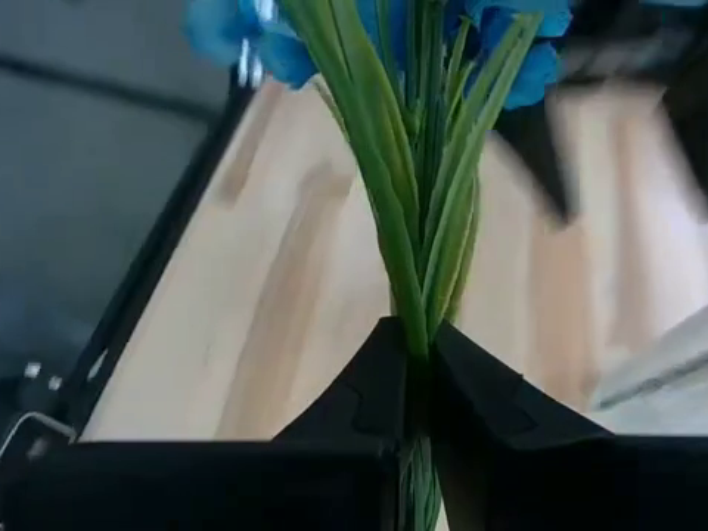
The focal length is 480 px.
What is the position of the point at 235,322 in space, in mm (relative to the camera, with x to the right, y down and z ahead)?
(-70, 34, 288)

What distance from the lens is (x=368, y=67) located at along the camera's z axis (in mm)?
90

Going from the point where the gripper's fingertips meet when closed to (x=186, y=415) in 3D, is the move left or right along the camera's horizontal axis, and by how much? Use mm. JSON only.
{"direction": "left", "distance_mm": 104}

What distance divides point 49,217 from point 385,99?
302mm

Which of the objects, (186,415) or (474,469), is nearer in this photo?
(474,469)

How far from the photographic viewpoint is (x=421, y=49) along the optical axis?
96 millimetres

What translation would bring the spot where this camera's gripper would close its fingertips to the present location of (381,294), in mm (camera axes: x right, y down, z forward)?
(2, 1, 197)

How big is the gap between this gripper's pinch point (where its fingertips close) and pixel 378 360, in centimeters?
2.9

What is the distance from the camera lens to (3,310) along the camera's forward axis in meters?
0.278

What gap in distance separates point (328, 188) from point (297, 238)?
50 millimetres

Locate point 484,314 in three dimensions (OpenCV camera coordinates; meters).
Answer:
(0.083, 0.031, 0.303)

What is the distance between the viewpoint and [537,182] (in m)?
0.199

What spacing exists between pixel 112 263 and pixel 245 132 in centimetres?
14.0

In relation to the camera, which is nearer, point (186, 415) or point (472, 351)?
point (472, 351)

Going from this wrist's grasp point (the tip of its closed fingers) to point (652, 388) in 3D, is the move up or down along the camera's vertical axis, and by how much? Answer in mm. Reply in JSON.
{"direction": "down", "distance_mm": 44}

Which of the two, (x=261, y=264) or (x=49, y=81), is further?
(x=49, y=81)

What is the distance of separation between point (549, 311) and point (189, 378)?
224 mm

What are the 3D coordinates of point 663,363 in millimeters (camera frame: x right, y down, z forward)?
(151, 48, 226)

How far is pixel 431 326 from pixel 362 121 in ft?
0.142

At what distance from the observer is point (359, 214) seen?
0.338m

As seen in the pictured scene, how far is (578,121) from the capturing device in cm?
41.2

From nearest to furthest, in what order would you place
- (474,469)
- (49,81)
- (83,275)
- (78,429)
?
(474,469) → (78,429) → (83,275) → (49,81)

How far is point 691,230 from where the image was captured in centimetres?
35.6

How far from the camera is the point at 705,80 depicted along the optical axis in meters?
0.198

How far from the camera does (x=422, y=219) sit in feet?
0.325

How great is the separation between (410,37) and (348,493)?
88 millimetres

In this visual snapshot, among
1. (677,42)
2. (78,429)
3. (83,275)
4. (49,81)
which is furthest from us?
(49,81)
